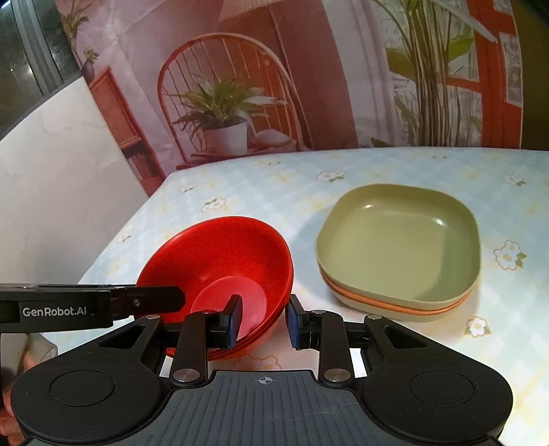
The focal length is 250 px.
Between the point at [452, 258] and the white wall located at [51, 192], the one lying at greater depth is the white wall located at [51, 192].
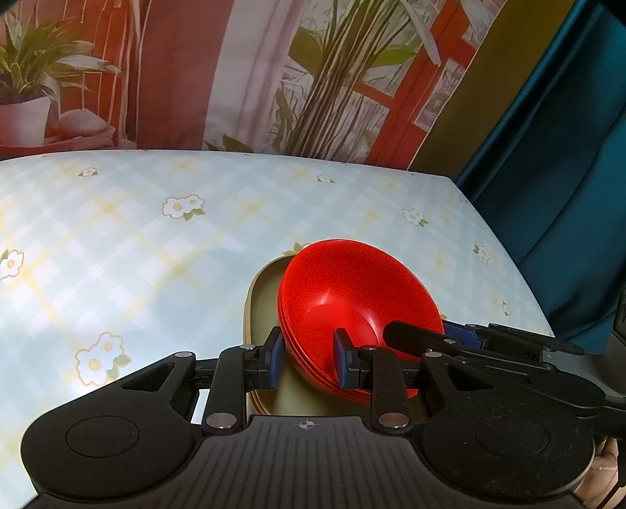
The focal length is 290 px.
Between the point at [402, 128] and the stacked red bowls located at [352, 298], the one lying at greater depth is the point at [402, 128].
